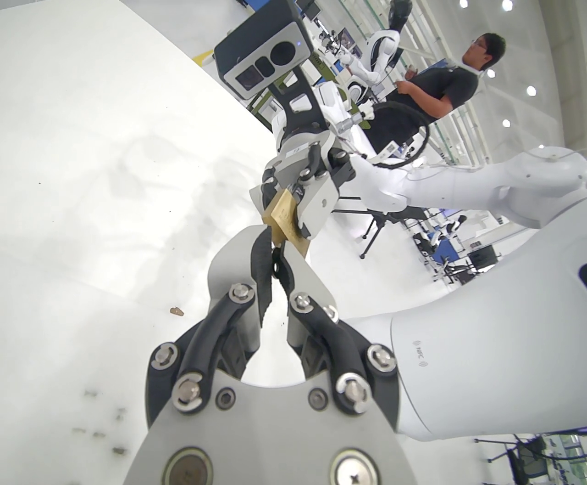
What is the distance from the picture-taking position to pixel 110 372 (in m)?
0.163

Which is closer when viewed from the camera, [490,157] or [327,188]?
[327,188]

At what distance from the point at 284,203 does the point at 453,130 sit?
609.1 centimetres

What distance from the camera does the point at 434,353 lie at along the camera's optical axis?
31.6cm

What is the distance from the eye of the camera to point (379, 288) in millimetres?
2601

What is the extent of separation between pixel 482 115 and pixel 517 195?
5.744m

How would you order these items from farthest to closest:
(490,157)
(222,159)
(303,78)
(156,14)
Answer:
(490,157) → (156,14) → (222,159) → (303,78)

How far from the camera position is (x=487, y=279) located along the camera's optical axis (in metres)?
0.314

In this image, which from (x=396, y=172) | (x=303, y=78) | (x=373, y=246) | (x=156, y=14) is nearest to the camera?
(x=303, y=78)

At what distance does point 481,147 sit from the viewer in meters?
4.262

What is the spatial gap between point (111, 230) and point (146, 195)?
65 mm

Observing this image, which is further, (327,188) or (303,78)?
(303,78)

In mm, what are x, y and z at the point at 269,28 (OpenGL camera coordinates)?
(-5, 140, -134)

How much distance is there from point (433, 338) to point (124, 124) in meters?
0.544

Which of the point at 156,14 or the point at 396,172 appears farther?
the point at 156,14

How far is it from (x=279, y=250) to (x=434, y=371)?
0.348m

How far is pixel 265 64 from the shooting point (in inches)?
6.01

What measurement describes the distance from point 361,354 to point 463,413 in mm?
367

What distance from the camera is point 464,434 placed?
0.297 m

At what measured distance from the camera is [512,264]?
28.9cm

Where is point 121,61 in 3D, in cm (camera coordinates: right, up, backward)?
(-25.3, 29.8, -32.8)

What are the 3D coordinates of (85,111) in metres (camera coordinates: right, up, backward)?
(-0.234, 0.162, -0.249)

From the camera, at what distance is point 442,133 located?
14.691 ft
